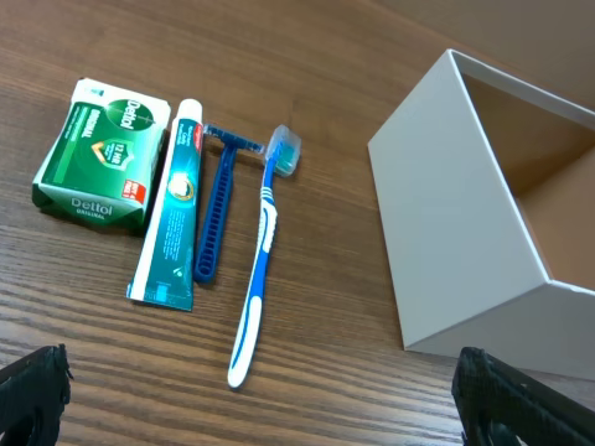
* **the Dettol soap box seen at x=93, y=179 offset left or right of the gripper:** Left: 87 millimeters.
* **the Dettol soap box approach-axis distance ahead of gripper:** 124 millimeters.
